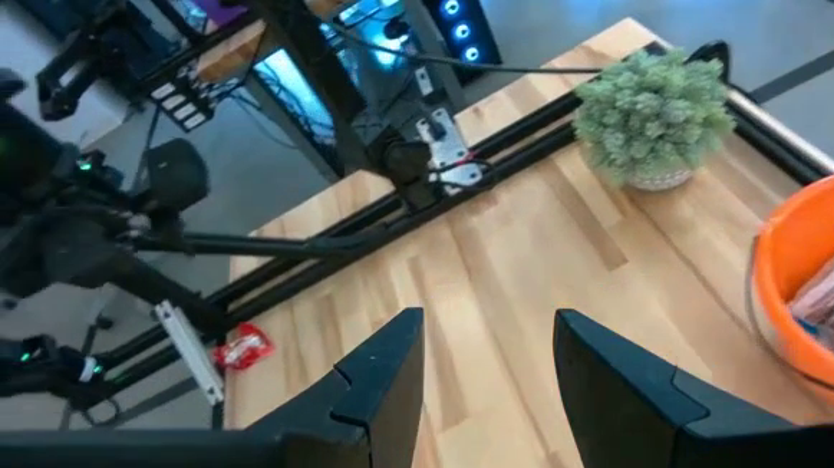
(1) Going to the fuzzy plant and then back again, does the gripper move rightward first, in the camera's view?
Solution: Yes.
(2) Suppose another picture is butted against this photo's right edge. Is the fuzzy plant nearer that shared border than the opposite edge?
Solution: Yes.
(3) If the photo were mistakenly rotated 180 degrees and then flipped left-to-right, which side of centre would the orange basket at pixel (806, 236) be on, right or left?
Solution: Right.
